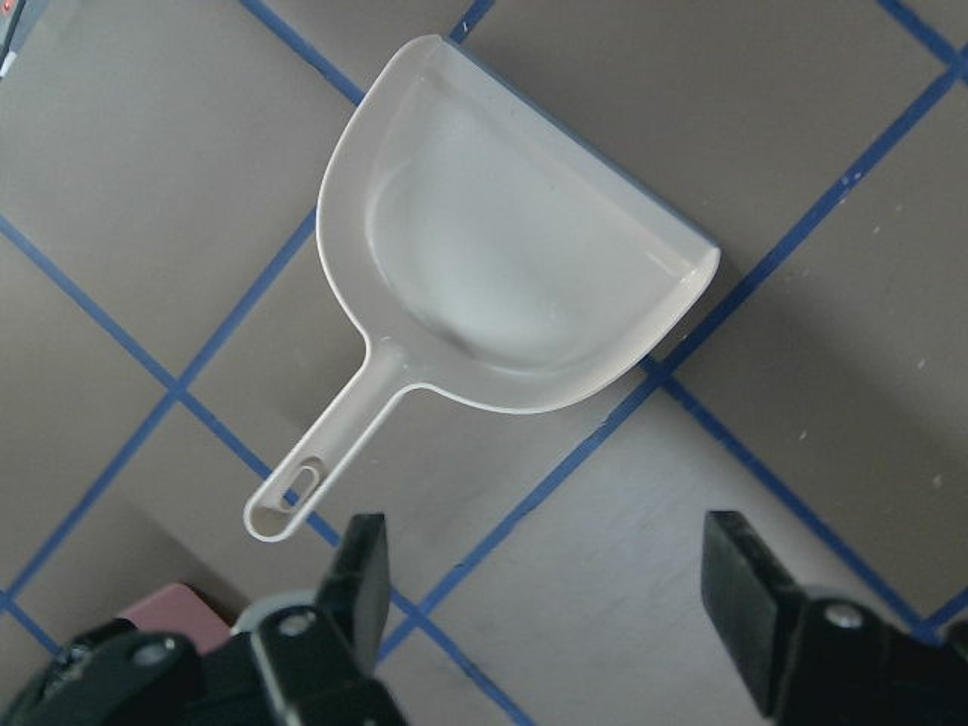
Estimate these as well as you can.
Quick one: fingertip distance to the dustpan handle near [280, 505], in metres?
0.295 metres
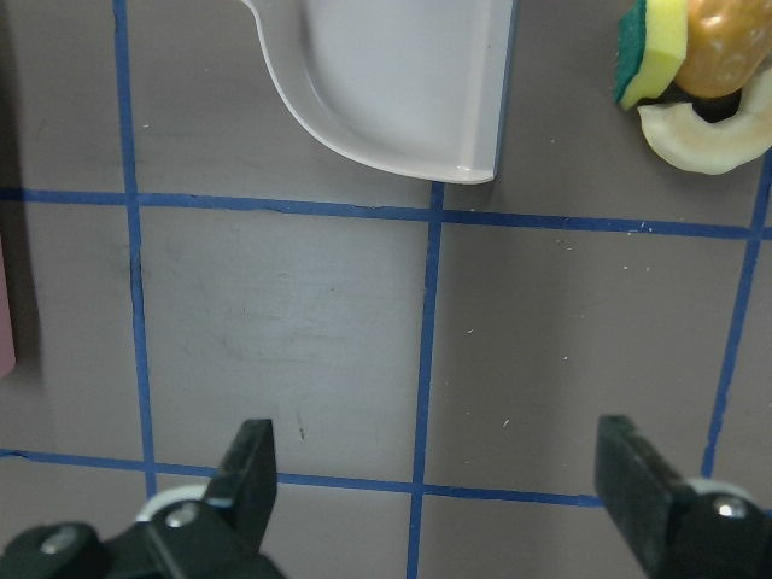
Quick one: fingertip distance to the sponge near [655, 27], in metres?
0.319 metres
